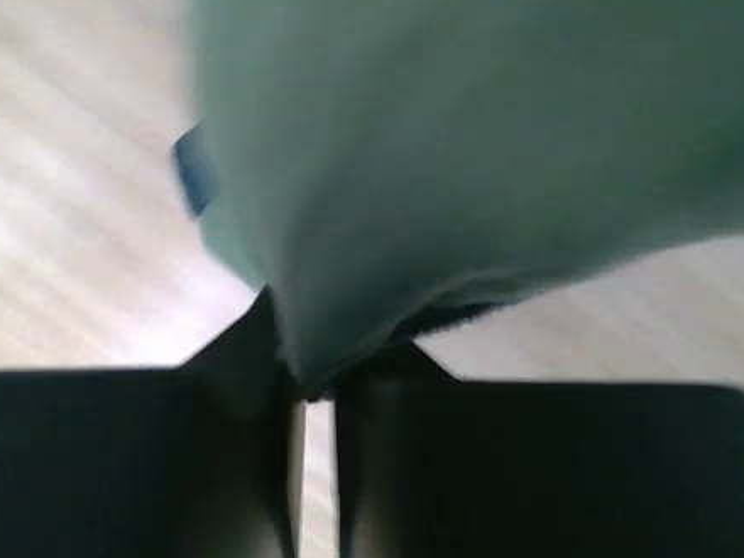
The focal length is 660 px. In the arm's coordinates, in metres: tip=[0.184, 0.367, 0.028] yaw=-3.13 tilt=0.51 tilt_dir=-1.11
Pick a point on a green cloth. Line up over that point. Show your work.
Green cloth: pixel (528, 39)
Going straight down, the gripper lands at: (333, 246)
Gap right in the picture ~ 0.040 m
Gap up in the picture ~ 0.053 m
Picture right, in the arm's axes = (cos(yaw), sin(yaw)) = (cos(-3.13), sin(-3.13)) = (-1.000, -0.012)
Picture up, in the arm's axes = (-sin(yaw), cos(yaw)) = (0.012, -1.000)
Move = gap right * picture right + gap up * picture up = 0.040 * (-1.000, -0.012) + 0.053 * (0.012, -1.000) = (-0.039, -0.053) m
Goal = tip + move = (0.184, 0.367) + (-0.039, -0.053) = (0.145, 0.314) m
Distance to move = sqrt((-0.039)**2 + (-0.053)**2) = 0.066 m
Already lined up (within 0.02 m)? 0.066 >= 0.02, so no
